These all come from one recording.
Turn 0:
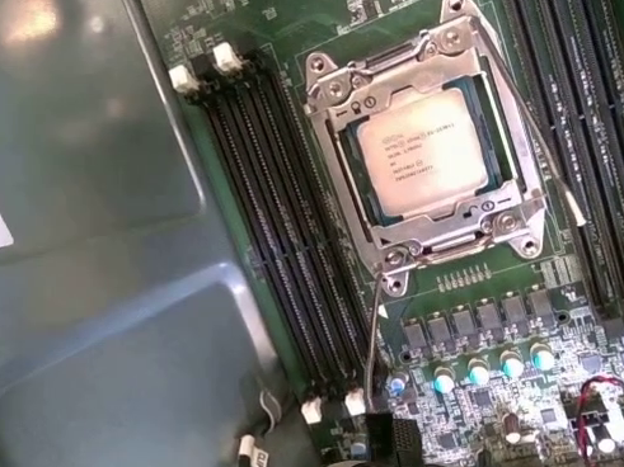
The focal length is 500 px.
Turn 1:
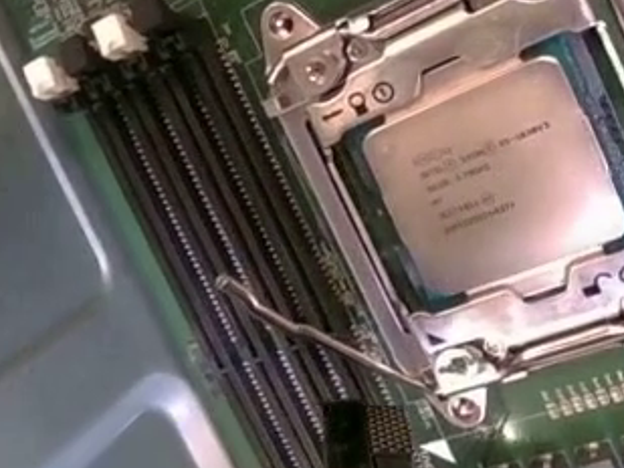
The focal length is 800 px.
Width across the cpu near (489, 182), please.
4.3 cm
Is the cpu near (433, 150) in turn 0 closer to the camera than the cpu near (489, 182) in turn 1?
no
